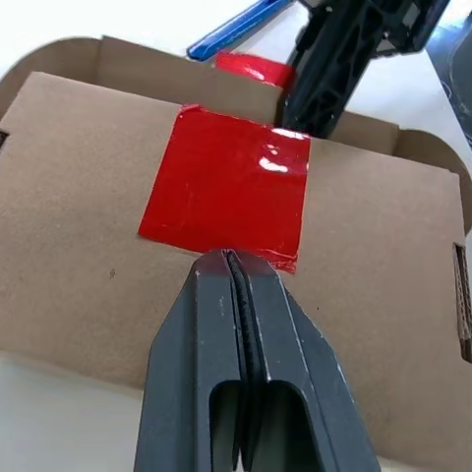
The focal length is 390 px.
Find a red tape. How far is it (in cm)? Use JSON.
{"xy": [225, 187], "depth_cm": 11.7}
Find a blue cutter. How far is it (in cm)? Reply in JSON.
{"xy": [236, 28], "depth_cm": 25.3}
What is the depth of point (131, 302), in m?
0.099
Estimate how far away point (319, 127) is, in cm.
13.0
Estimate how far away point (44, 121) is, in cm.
12.2
